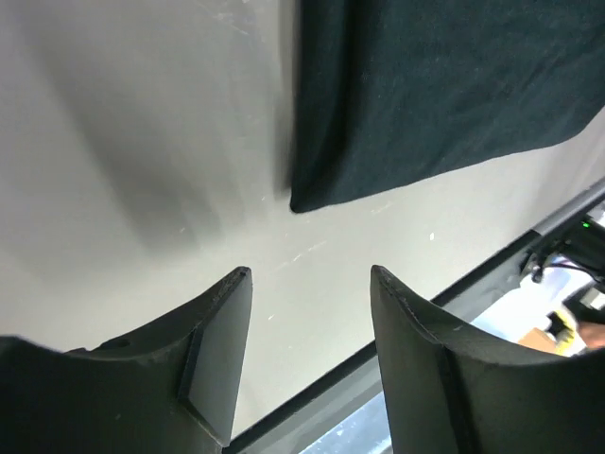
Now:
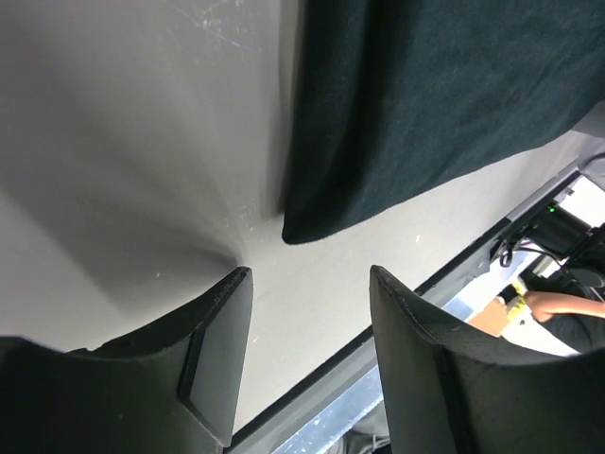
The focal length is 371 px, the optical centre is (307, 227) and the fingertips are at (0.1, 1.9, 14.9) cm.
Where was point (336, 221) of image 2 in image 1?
[334, 191]
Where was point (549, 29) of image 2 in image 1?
[535, 29]
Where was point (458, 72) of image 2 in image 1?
[441, 62]
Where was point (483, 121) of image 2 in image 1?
[476, 112]
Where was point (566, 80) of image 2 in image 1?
[564, 79]
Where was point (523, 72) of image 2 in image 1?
[513, 67]
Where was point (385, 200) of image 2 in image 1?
[380, 176]
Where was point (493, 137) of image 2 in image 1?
[490, 129]
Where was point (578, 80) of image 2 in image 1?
[578, 80]
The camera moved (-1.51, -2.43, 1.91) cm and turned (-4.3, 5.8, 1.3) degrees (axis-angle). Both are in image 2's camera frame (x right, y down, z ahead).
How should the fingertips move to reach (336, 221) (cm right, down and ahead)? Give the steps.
Same point in image 1: (334, 191)
Lens distortion: small
Corrected for the turn = (334, 191) rotated by (4.3, -5.8, -1.3) degrees = (295, 163)
Shift in y = 163 - 221 = -58 px
Pixels from centre = 163 - 227 = -64 px
Depth = (focal length * move down - pixels from centre * move ahead) / shift = (371 * (-2.43) - (-64) * 1.91) / (-58) = (-901.53 - (-122.24)) / (-58) = -779.29 / (-58) = 13.4 cm
Right of the camera = (x - centre x) * depth / focal length = (336 - 307) * 13.4 / 371 = 1.0 cm
Down from the camera = (y - centre y) * depth / focal length = (221 - 227) * 13.4 / 371 = -0.2 cm
From the fingertips = (right, down, depth) - fingertips = (1.0, -0.2, 13.4) - (0.1, 1.9, 14.9) = (0.9, -2.1, -1.5) cm
Between the fingers? no
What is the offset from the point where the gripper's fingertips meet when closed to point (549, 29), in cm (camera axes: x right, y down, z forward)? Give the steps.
Same point in image 1: (535, 29)
Lens distortion: small
Corrected for the turn = (535, 29) rotated by (4.3, -5.8, -1.3) degrees = (490, -1)
Shift in x = 490 - 549 = -59 px
Pixels from centre = 490 - 307 = 183 px
Depth = (focal length * move right - pixels from centre * move ahead) / shift = (371 * (-1.51) - 183 * 1.91) / (-59) = (-560.21 - 349.53) / (-59) = -909.74 / (-59) = 15.4 cm
Right of the camera ~ 10.2 cm
Down from the camera ~ -8.3 cm
From the fingertips = (right, down, depth) - fingertips = (10.2, -8.3, 15.4) - (0.1, 1.9, 14.9) = (10.1, -10.2, 0.5) cm
Between the fingers? no
